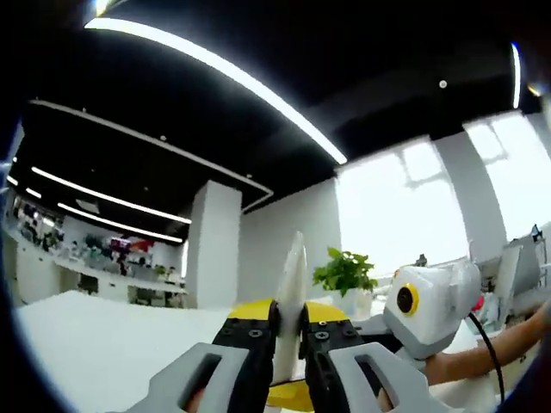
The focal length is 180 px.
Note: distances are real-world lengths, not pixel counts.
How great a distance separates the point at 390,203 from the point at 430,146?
1098 mm

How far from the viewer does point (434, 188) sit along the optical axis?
173.3 cm

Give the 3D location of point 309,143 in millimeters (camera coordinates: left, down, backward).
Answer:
(-357, -1059, -2436)

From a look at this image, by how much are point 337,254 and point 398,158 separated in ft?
6.786

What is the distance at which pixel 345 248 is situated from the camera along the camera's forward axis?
8.062 ft

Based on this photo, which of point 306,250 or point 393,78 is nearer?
point 393,78

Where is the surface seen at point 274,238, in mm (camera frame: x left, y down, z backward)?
(195, 403, -3476)

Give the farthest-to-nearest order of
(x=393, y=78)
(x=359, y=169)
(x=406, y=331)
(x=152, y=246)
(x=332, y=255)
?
1. (x=152, y=246)
2. (x=359, y=169)
3. (x=393, y=78)
4. (x=332, y=255)
5. (x=406, y=331)

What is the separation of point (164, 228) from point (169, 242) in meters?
0.444

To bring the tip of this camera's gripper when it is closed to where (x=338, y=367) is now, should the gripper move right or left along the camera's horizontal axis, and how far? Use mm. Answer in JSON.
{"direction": "right", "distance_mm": 22}

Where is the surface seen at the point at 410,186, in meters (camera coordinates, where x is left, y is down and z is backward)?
(-1.674, -0.418, -1.991)

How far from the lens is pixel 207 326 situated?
56.0 cm

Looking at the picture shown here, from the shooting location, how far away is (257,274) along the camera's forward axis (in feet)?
11.527

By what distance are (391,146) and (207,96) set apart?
2599 mm

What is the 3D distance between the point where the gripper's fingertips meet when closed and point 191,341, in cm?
46.9

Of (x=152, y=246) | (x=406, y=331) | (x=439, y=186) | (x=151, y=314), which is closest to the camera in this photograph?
(x=406, y=331)

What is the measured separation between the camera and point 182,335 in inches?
16.15

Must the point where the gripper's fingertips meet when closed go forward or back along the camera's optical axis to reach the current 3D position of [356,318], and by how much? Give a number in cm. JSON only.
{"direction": "forward", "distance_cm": 55.4}

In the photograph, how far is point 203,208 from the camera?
278.1 centimetres

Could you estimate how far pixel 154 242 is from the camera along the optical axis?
4.292m

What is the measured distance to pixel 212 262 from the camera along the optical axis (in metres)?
2.596

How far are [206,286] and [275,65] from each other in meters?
2.948

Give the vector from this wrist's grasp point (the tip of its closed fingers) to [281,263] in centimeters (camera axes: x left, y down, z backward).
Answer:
(5.7, 76.4, -304.2)

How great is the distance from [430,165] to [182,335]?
9.436 ft

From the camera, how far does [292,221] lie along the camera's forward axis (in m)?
3.261

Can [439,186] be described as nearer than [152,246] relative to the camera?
Yes

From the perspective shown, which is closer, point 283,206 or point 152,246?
point 283,206
